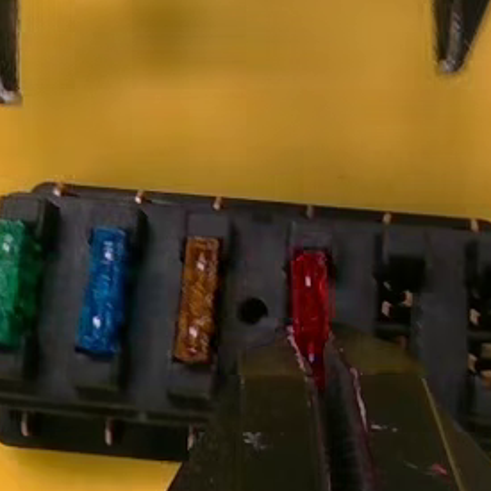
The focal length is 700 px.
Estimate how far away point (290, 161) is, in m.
0.15
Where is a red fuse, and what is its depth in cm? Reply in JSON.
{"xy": [309, 291], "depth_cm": 11.2}
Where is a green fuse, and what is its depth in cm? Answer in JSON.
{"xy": [9, 281], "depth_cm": 11.6}
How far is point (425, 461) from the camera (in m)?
0.07
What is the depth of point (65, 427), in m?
0.13
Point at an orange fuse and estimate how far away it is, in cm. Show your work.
Location: (197, 295)
Edge pixels: (190, 365), (206, 237)
Size in pixels = √((206 - 190)² + (365 - 237)²) = 129 px
Actual size ≈ 2.2 cm
Distance = focal length × actual size / size in pixels = 700 × 2.2 / 129 = 11.9 cm
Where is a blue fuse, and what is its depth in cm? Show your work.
Location: (100, 291)
Edge pixels: (96, 355), (114, 228)
Size in pixels = √((114 - 96)² + (355 - 228)²) = 128 px
Actual size ≈ 2.2 cm
Distance = focal length × actual size / size in pixels = 700 × 2.2 / 128 = 12.0 cm
